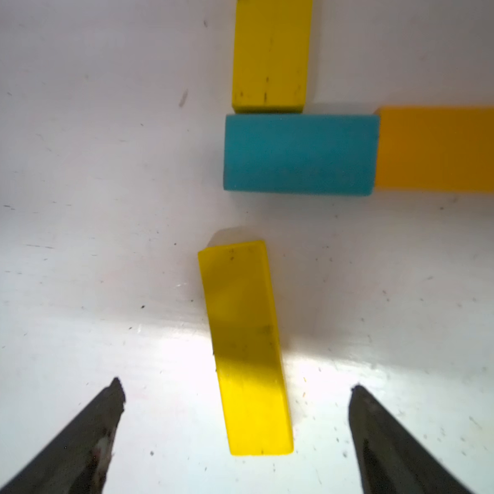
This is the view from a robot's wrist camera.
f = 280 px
<question>how far should the hand go to the side and up or down to be in front of the teal block at (x=299, y=153)
[A] left by 1 inch and down by 3 inches
[B] right by 1 inch and down by 3 inches
[C] right by 1 inch and up by 3 inches
[D] left by 1 inch and up by 3 inches</question>
<answer>[C]</answer>
<question>how much further forward from the fingertips to the teal block at (x=299, y=153)
[A] 4 inches
[B] 2 inches</question>
<answer>[B]</answer>
<question>Distance the end effector must still advance to draw even with the orange block at (x=464, y=149)?
[A] 2 inches
[B] 3 inches</question>
<answer>[A]</answer>
<question>Which way should I jog the tool to line it up with the orange block at (x=464, y=149), left or right?
[A] right
[B] left</question>
<answer>[A]</answer>
<question>In camera terms, does the TCP go up or down to point at the orange block at (x=464, y=149)?
[A] up
[B] down</question>
<answer>[A]</answer>
<question>Could you estimate how far the loose yellow block at (x=243, y=349) is from the camera?
[A] 5 inches
[B] 3 inches</question>
<answer>[A]</answer>
